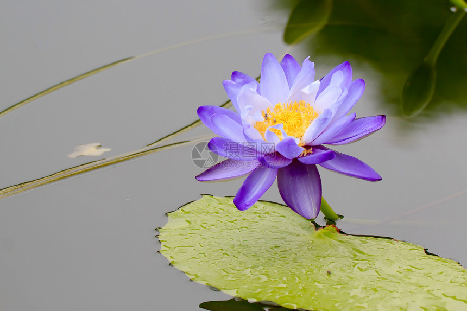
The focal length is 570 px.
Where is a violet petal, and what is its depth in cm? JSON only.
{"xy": [351, 167], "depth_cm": 33.7}
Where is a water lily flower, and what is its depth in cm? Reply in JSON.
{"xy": [287, 131], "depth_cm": 35.2}
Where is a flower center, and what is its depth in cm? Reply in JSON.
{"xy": [288, 119], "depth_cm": 35.5}
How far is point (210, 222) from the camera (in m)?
0.362
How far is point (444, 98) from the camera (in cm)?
44.6
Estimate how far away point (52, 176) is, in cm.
41.0
